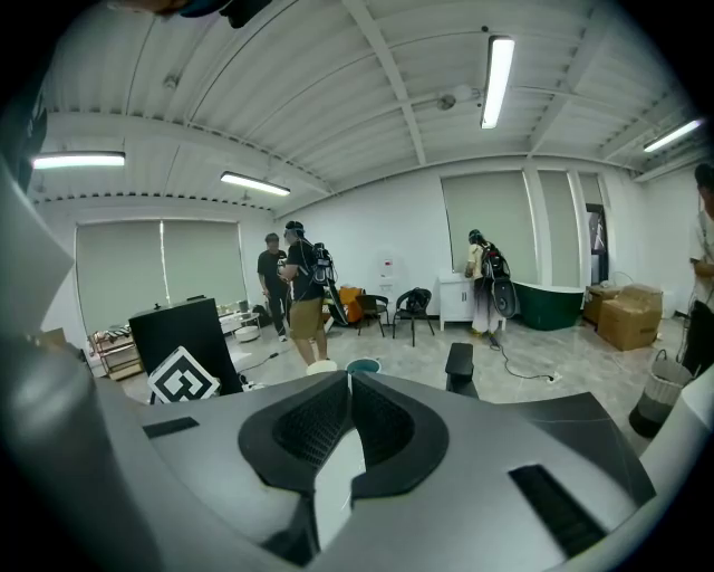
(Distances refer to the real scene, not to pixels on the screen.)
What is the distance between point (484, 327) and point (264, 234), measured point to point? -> 4.75 meters.
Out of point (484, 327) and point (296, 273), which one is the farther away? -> Point (484, 327).
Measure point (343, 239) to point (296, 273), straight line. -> 2.15 meters.
